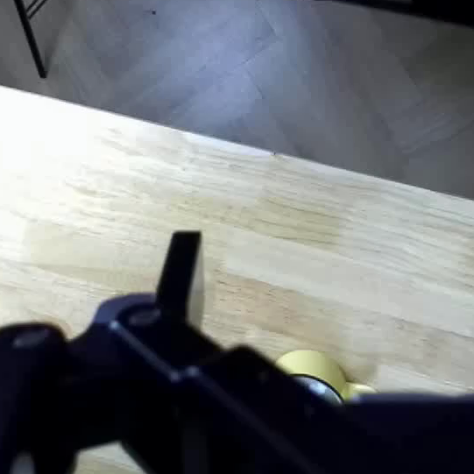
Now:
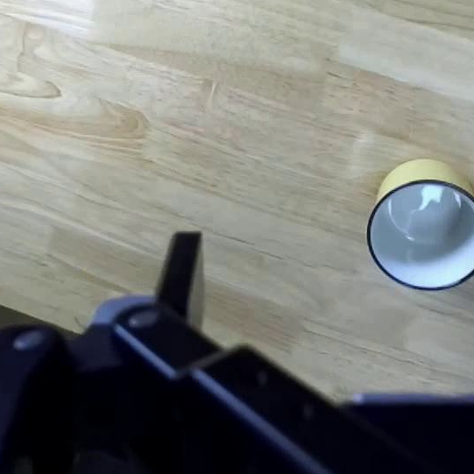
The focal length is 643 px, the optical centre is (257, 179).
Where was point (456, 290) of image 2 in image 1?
hidden
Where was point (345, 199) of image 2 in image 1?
hidden
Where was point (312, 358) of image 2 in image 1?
out of view
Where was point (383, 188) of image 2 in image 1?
hidden
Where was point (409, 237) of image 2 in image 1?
hidden
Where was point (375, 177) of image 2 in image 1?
hidden
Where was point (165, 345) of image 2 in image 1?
on the gripper
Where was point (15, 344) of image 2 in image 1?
on the gripper
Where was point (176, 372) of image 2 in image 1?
on the gripper
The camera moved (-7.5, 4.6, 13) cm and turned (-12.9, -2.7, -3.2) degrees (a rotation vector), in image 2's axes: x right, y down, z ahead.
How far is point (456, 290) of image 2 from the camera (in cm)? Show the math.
Match in image 1: hidden, so can't triangulate
Depth: about 61.5 cm
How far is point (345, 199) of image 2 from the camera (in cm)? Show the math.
Match in image 1: hidden, so can't triangulate
Depth: about 60.9 cm
